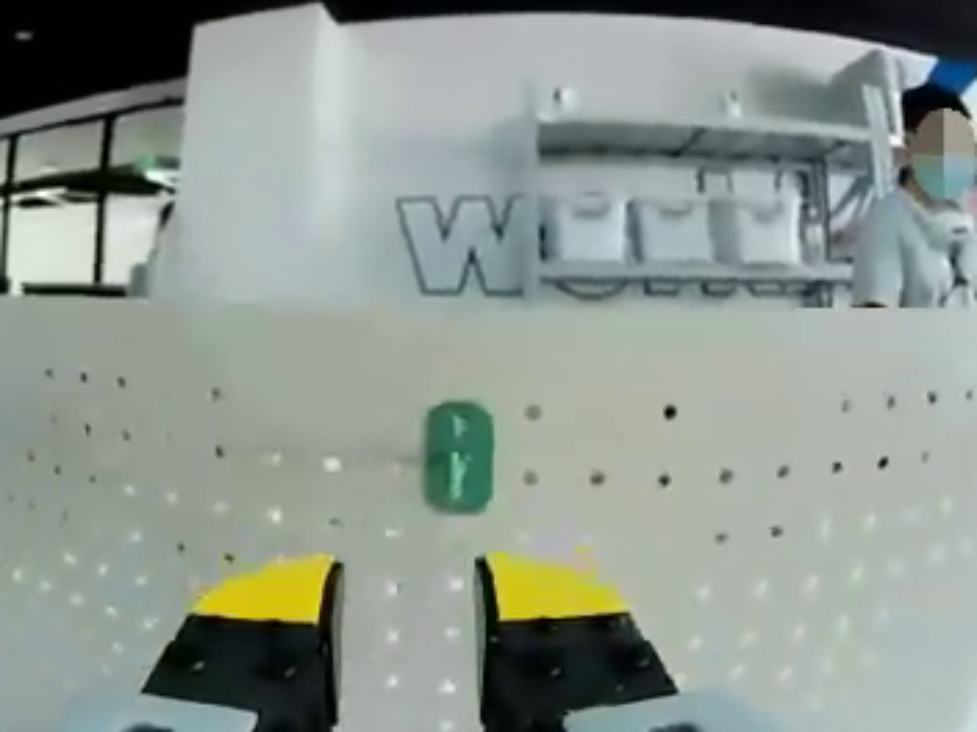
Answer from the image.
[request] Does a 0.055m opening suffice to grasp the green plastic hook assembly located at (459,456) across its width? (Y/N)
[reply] Y
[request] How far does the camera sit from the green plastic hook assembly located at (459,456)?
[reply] 214mm
